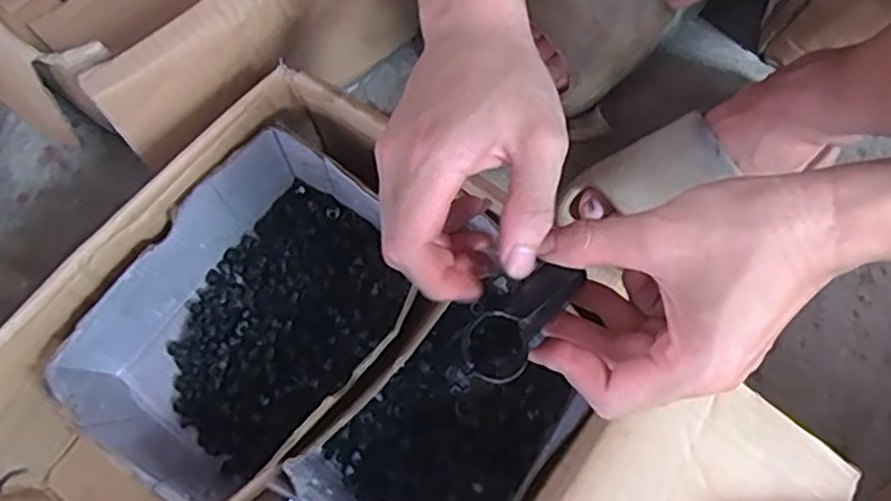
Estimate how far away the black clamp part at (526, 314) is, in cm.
29.6
